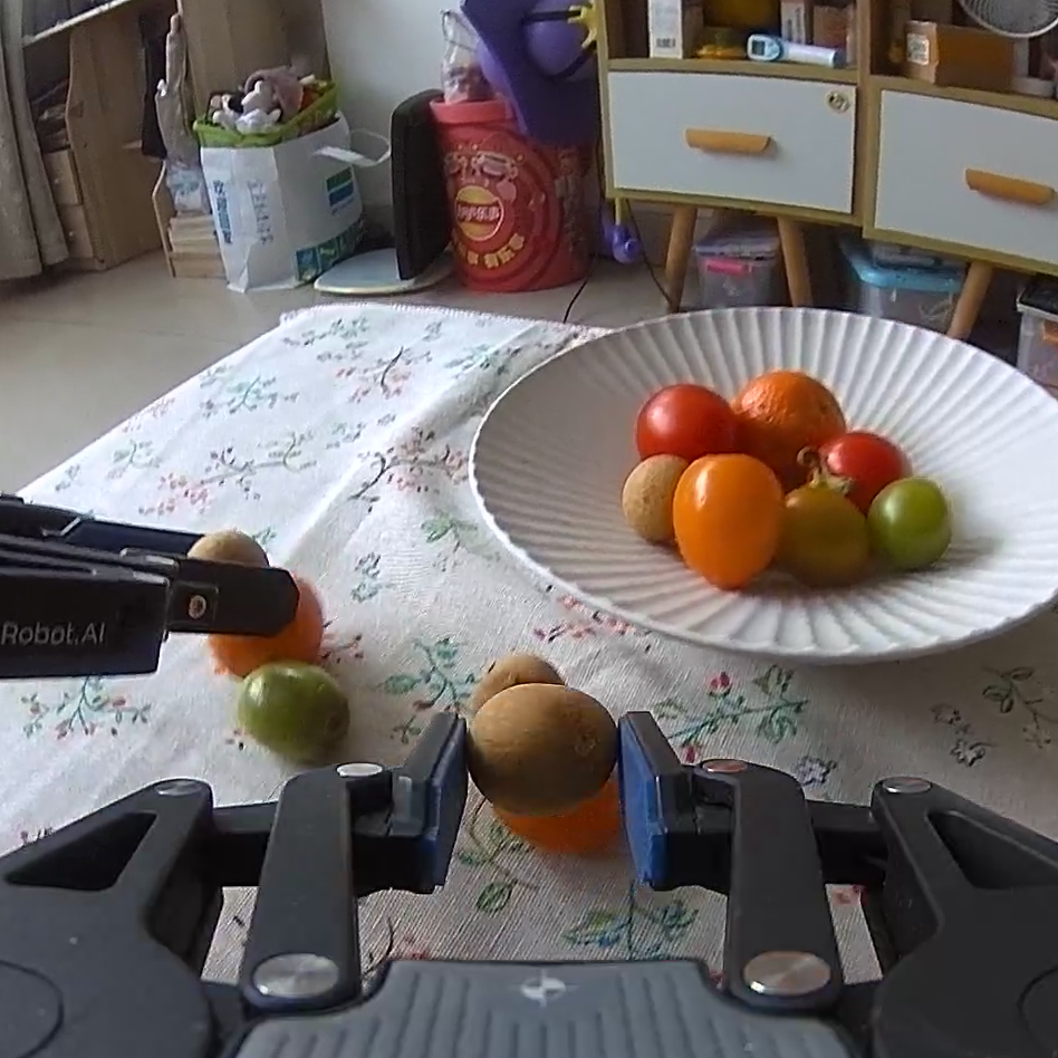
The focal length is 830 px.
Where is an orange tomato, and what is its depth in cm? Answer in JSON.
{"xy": [729, 499], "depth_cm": 22.7}
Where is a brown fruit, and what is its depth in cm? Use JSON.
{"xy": [544, 740], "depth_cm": 13.1}
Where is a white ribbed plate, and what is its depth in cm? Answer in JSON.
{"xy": [1021, 479], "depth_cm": 24.6}
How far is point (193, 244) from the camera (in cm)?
166.2
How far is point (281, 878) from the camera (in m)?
0.070
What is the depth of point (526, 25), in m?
1.120
